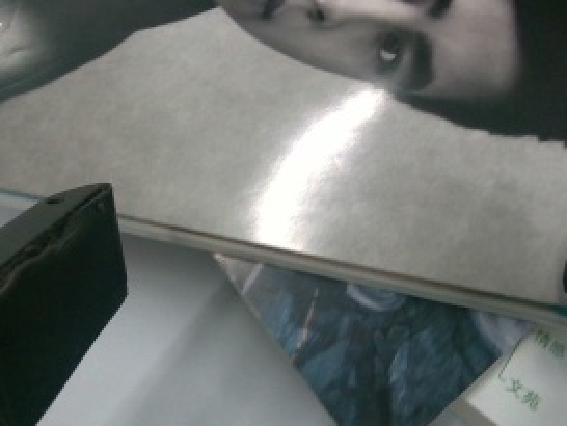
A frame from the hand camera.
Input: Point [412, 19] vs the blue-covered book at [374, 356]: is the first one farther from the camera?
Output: yes
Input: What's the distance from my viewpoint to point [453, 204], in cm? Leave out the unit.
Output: 9.8
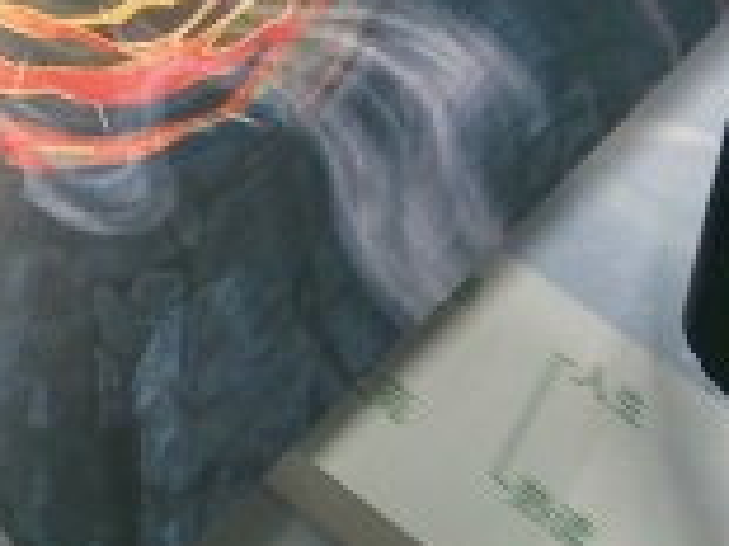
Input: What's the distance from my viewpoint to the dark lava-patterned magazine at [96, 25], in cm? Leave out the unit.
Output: 9.9
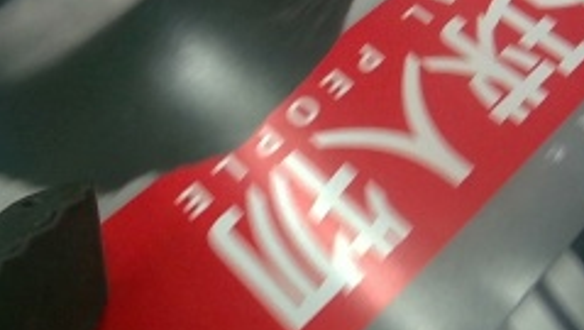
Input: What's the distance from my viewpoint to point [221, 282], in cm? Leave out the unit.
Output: 8.7
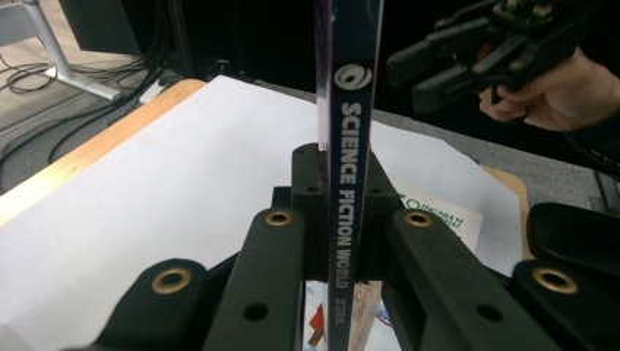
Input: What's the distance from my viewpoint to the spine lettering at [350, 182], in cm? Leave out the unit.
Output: 7.0
